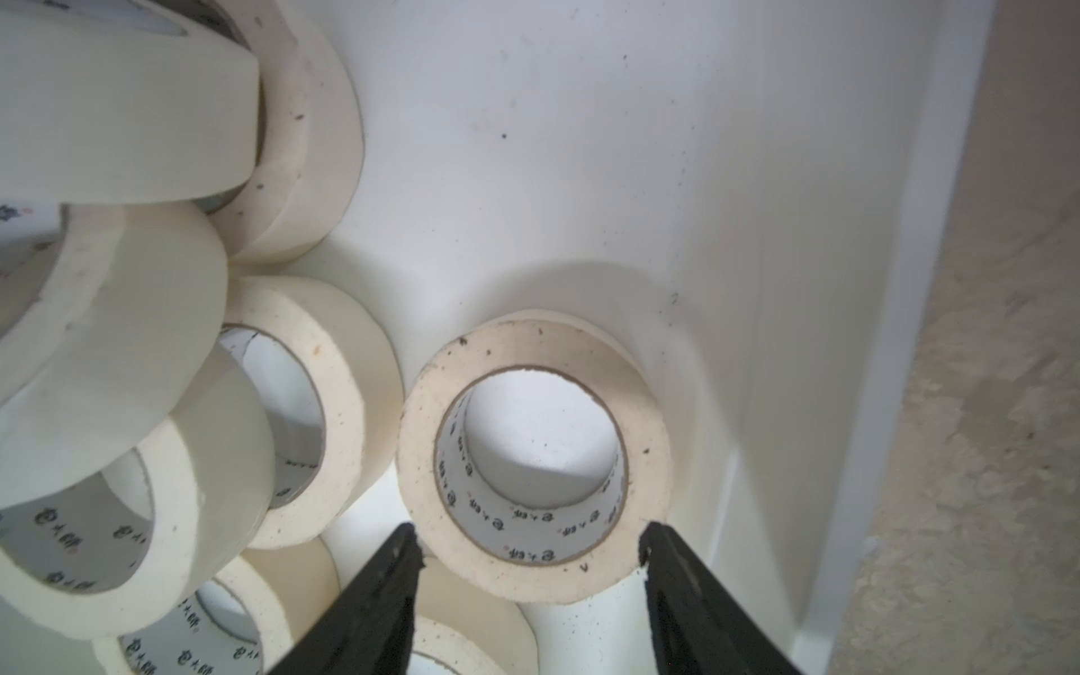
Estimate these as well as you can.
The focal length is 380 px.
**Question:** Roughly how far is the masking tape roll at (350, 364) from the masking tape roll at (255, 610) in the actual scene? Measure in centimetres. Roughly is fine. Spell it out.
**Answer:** Thirteen centimetres.

